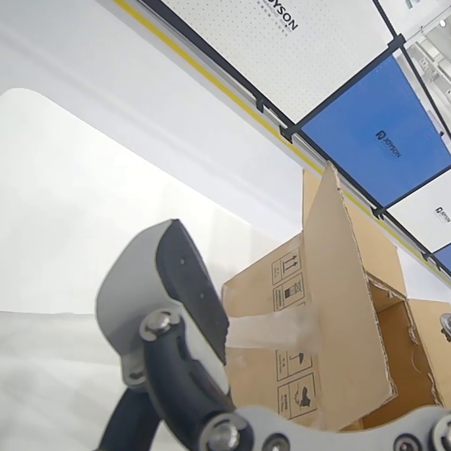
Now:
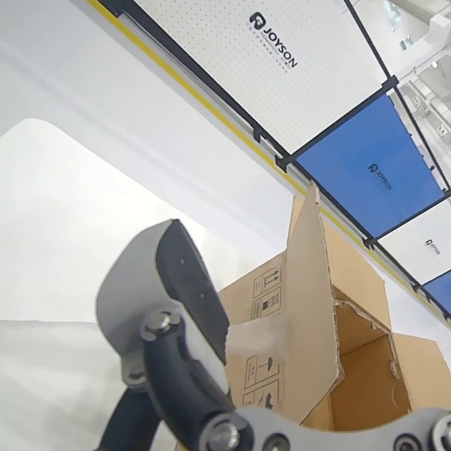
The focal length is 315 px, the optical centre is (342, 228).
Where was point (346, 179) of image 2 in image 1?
[353, 148]
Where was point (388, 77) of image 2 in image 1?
[394, 37]
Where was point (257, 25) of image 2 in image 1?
out of view
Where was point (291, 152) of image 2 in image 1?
[295, 121]
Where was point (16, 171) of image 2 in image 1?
[5, 144]
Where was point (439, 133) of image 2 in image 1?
[448, 97]
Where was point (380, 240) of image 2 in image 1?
[389, 209]
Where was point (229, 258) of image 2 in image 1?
[241, 233]
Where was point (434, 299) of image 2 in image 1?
[445, 266]
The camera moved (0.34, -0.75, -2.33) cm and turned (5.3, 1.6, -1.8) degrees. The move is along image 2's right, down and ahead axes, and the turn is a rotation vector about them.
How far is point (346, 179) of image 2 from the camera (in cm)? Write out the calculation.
Match in image 1: (353, 148)
Lens distortion: small
Corrected for the turn = (353, 148) rotated by (-5.3, -1.6, 1.8) degrees = (346, 179)
Shift in x = 346 − 346 = 0 px, too small to triangulate
Estimated depth ≈ 292.7 cm
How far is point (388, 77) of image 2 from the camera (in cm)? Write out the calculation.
Match in image 1: (394, 37)
Lens distortion: too large to triangulate
Estimated depth ≈ 232.5 cm
